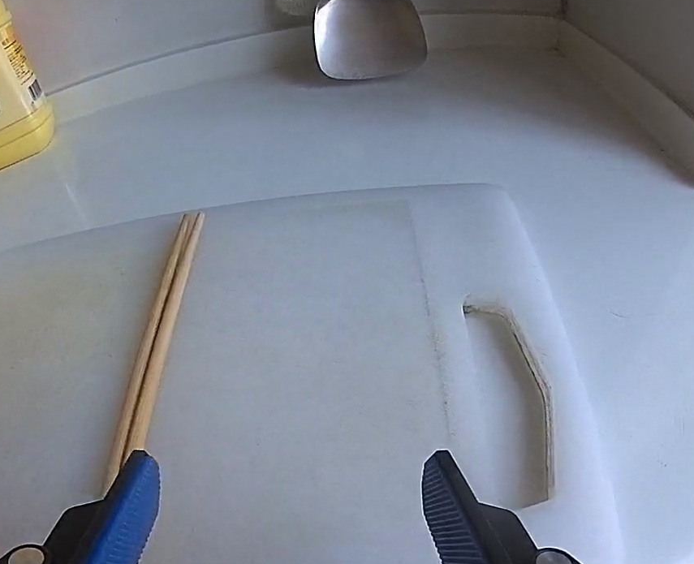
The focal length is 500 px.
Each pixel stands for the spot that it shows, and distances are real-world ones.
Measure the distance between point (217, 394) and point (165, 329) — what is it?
0.150 feet

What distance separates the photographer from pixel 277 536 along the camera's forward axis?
0.152m

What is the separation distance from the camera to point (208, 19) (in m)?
0.437

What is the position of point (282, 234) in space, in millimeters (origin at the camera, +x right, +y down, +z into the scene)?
(-34, -26, 263)

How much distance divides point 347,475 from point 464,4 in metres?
0.467

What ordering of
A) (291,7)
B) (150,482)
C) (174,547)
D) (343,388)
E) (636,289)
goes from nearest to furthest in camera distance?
(150,482) < (174,547) < (343,388) < (636,289) < (291,7)

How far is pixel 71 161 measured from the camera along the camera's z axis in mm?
394

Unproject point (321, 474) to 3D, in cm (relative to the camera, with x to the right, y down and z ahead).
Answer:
(-0.8, 6.8, 16.8)

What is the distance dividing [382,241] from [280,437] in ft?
0.377

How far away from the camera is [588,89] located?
39.4 centimetres

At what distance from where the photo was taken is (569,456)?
0.165 meters

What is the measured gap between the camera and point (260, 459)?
0.174m

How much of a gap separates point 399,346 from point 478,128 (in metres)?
0.211

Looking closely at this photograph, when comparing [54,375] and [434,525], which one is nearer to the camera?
[434,525]

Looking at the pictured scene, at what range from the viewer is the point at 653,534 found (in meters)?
0.144

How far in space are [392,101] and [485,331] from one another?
0.788 feet

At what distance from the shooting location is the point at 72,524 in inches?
2.92

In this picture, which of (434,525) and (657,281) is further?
(657,281)

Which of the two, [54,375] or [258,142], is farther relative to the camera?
[258,142]

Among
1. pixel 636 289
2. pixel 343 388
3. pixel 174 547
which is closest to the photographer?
pixel 174 547

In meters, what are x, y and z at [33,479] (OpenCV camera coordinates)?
(-0.133, 0.082, 0.171)

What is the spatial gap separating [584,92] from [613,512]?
0.367 meters

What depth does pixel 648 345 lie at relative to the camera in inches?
8.09
